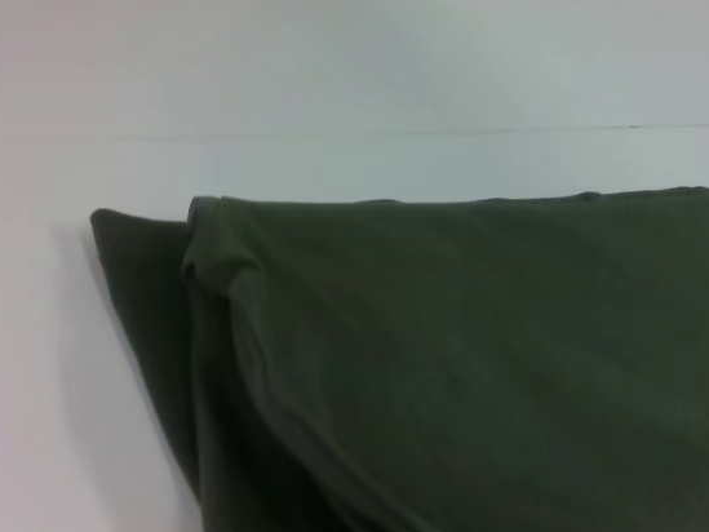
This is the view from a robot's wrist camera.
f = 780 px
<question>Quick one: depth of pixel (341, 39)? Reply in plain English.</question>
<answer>The distance between the lens and pixel (341, 39) is 50.1cm.</answer>
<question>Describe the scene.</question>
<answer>A dark green piece of fabric lies on a plain white surface, with a fold running down its left part. The fabric extends past the right and bottom edges of the photo. A thin, faint line crosses the white background above it.</answer>
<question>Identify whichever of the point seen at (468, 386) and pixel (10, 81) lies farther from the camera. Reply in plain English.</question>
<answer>Of the point seen at (468, 386) and pixel (10, 81), the more distant from the viewpoint is pixel (10, 81).</answer>
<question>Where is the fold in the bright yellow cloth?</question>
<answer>The cloth is dark green, not bright yellow, and its obvious fold is toward its left side.</answer>
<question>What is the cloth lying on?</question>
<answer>The dark green cloth is on a plain white surface.</answer>
